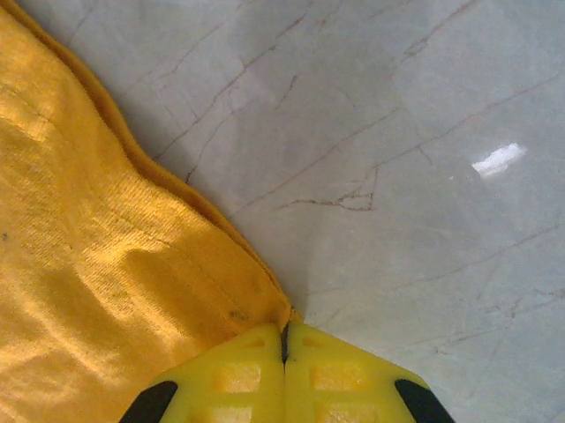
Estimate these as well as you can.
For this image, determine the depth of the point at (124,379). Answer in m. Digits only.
0.111
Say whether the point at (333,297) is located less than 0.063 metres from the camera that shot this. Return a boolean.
False
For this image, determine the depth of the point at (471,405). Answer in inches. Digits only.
4.0
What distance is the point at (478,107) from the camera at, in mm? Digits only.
63
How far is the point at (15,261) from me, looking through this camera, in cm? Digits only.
9.3
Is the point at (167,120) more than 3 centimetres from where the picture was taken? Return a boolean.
True
